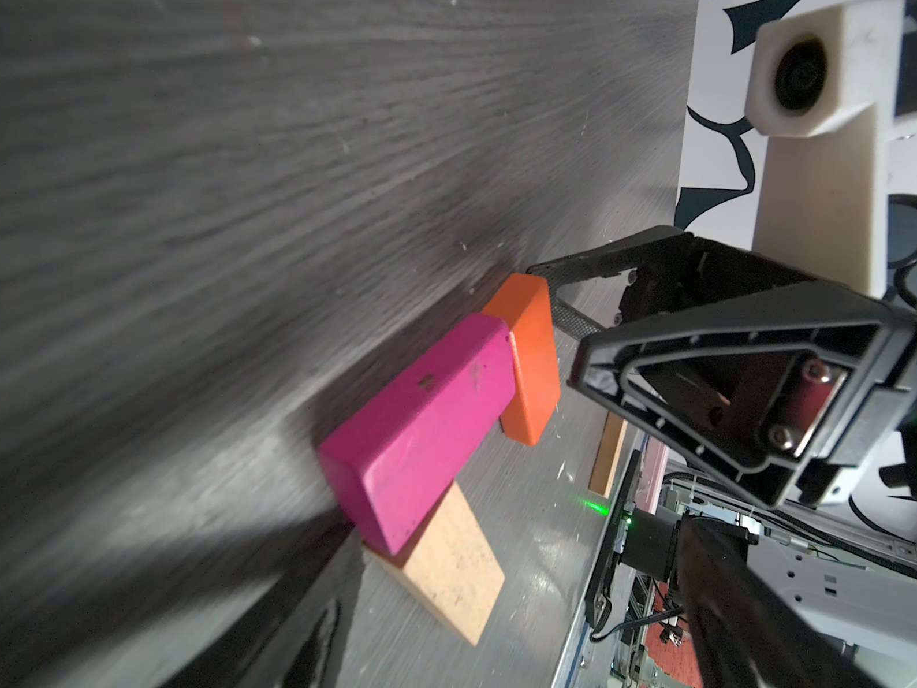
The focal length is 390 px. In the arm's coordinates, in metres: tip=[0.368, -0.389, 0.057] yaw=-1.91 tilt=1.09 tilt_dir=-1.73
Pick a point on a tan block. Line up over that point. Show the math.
Tan block: pixel (448, 568)
Going straight down, the gripper lands at: (445, 516)
Offset right in the picture ~ 0.001 m
Offset up in the picture ~ -0.019 m
Picture right, in the arm's axes = (cos(yaw), sin(yaw)) = (cos(-1.91), sin(-1.91)) = (-0.333, -0.943)
Picture up, in the arm's axes = (-sin(yaw), cos(yaw)) = (0.943, -0.333)
Move = offset right * picture right + offset up * picture up = 0.001 * (-0.333, -0.943) + (-0.019) * (0.943, -0.333) = (-0.018, 0.005) m
New position = tip + move = (0.368, -0.389) + (-0.018, 0.005) = (0.350, -0.384) m
Distance to move = sqrt((-0.018)**2 + 0.005**2) = 0.019 m
Lined up to begin with (within 0.02 m)? 0.019 < 0.02, so yes
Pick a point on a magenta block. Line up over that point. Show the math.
Magenta block: pixel (394, 455)
Going straight down, the gripper lands at: (445, 516)
Offset right in the picture ~ -0.016 m
Offset up in the picture ~ 0.028 m
Picture right, in the arm's axes = (cos(yaw), sin(yaw)) = (cos(-1.91), sin(-1.91)) = (-0.333, -0.943)
Picture up, in the arm's axes = (-sin(yaw), cos(yaw)) = (0.943, -0.333)
Move = offset right * picture right + offset up * picture up = -0.016 * (-0.333, -0.943) + 0.028 * (0.943, -0.333) = (0.032, 0.006) m
New position = tip + move = (0.368, -0.389) + (0.032, 0.006) = (0.400, -0.383) m
Distance to move = sqrt(0.032**2 + 0.006**2) = 0.033 m
Lined up to begin with (within 0.02 m)? 0.033 >= 0.02, so no
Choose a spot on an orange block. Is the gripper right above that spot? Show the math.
Orange block: pixel (521, 301)
Going straight down, the gripper lands at: (445, 516)
Offset right in the picture ~ 0.042 m
Offset up in the picture ~ 0.047 m
Picture right, in the arm's axes = (cos(yaw), sin(yaw)) = (cos(-1.91), sin(-1.91)) = (-0.333, -0.943)
Picture up, in the arm's axes = (-sin(yaw), cos(yaw)) = (0.943, -0.333)
Move = offset right * picture right + offset up * picture up = 0.042 * (-0.333, -0.943) + 0.047 * (0.943, -0.333) = (0.030, -0.055) m
New position = tip + move = (0.368, -0.389) + (0.030, -0.055) = (0.398, -0.444) m
Distance to move = sqrt(0.030**2 + (-0.055)**2) = 0.063 m
Lined up (within 0.02 m)? 0.063 >= 0.02, so no
